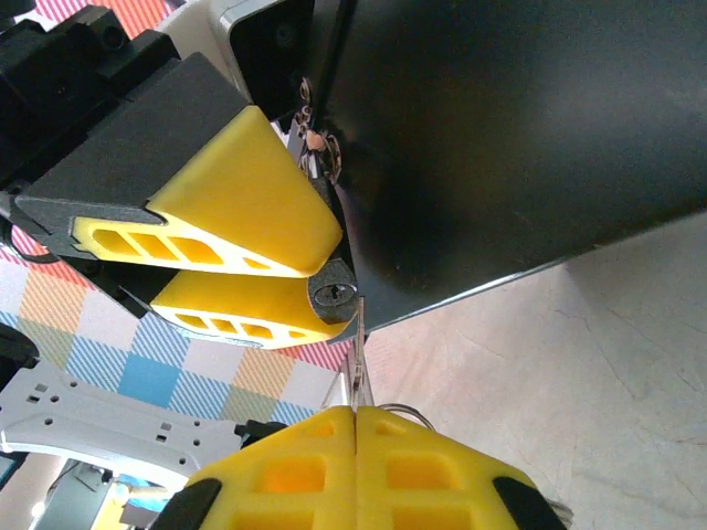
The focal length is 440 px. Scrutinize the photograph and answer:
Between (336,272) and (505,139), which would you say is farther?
(336,272)

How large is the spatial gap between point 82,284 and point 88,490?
49.1 cm

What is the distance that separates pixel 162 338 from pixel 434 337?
47.4 cm

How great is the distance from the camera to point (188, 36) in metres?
0.15

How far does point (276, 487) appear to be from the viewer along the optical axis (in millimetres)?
72

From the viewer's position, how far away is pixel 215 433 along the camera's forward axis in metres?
0.40

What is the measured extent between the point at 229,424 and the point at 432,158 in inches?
15.21

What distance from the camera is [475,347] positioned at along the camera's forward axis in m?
0.36

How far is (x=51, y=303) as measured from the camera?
2.211 feet

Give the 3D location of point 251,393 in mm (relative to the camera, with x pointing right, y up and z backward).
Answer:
(-168, -220, -748)

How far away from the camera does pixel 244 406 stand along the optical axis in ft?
2.48

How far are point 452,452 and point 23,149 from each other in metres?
0.13

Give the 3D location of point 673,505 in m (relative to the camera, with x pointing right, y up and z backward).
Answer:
(0.132, -0.097, -0.175)

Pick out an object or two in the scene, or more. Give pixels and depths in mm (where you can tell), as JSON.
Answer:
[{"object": "padlock", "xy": [333, 294], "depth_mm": 112}, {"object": "dark box", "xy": [508, 133]}, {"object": "key", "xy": [359, 366]}]

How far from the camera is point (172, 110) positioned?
103 millimetres

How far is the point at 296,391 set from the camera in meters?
0.75

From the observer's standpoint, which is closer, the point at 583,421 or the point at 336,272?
the point at 336,272

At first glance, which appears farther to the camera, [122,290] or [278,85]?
[278,85]
